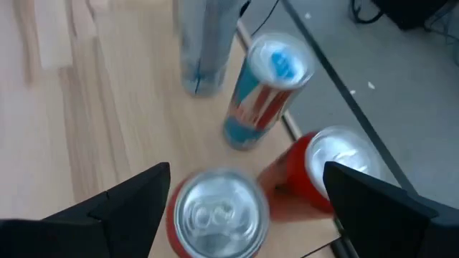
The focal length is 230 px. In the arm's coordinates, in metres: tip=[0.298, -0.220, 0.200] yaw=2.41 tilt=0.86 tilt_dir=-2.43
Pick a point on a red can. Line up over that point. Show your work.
Red can: pixel (290, 181)
Where the gripper would land: (235, 190)
Gap right in the image ≈ 0.045 m
Gap up in the image ≈ 0.014 m
Image right, in the arm's axes = (cos(yaw), sin(yaw)) = (cos(2.41), sin(2.41)) = (-0.744, 0.668)
Image up, in the arm's axes = (-sin(yaw), cos(yaw)) = (-0.668, -0.744)
Move = gap right * image right + gap up * image up = 0.045 * (-0.744, 0.668) + 0.014 * (-0.668, -0.744) = (-0.043, 0.020) m
New position = tip + move = (0.298, -0.220) + (-0.043, 0.020) = (0.255, -0.200) m
Length of the move = sqrt((-0.043)^2 + 0.020^2) = 0.047 m
Lined up before the move (within 0.02 m)? 0.047 >= 0.02, so no
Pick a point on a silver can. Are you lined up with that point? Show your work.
Silver can: pixel (208, 16)
Where the gripper would land: (235, 190)
Gap right in the image ≈ -0.024 m
Gap up in the image ≈ 0.146 m
Image right, in the arm's axes = (cos(yaw), sin(yaw)) = (cos(2.41), sin(2.41)) = (-0.744, 0.668)
Image up, in the arm's axes = (-sin(yaw), cos(yaw)) = (-0.668, -0.744)
Move = gap right * image right + gap up * image up = -0.024 * (-0.744, 0.668) + 0.146 * (-0.668, -0.744) = (-0.080, -0.125) m
New position = tip + move = (0.298, -0.220) + (-0.080, -0.125) = (0.218, -0.345) m
Length of the move = sqrt((-0.080)^2 + (-0.125)^2) = 0.148 m
Lined up (within 0.02 m)? 0.148 >= 0.02, so no
